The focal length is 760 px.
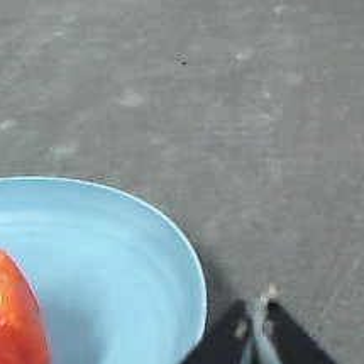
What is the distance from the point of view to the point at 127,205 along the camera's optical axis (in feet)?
1.13

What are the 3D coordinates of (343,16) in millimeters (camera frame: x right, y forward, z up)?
(118, 549, 122)

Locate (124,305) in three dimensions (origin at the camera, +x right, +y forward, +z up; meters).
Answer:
(-0.023, 0.318, -0.051)

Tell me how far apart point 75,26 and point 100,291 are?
31.7cm

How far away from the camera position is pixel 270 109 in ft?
1.47

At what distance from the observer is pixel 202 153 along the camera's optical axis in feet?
1.36

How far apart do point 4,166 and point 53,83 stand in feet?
0.33

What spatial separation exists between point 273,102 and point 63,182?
14.9 centimetres

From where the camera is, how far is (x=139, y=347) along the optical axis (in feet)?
0.97

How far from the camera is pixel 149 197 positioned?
0.39 meters

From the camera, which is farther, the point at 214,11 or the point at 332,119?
the point at 214,11

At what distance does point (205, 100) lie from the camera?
46.6cm

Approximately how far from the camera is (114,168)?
1.357 feet

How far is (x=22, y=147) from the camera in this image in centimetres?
44.6

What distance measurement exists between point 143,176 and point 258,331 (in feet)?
0.96

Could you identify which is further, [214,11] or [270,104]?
[214,11]

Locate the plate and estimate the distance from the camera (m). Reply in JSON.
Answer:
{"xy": [115, 278], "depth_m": 0.331}
